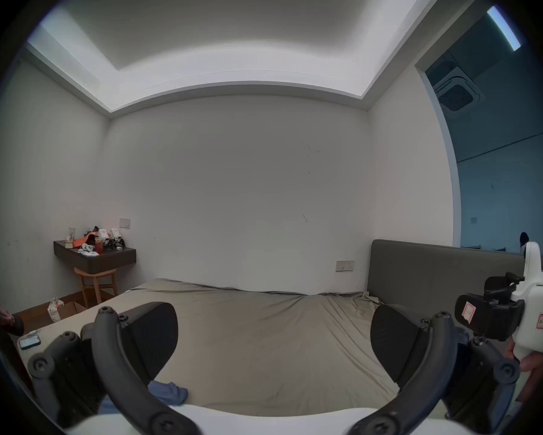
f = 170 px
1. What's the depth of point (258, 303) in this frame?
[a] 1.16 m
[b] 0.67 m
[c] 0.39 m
[a] 1.16 m
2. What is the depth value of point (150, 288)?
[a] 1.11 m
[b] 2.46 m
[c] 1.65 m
[a] 1.11 m
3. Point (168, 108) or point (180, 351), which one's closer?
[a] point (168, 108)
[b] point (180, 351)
[b] point (180, 351)
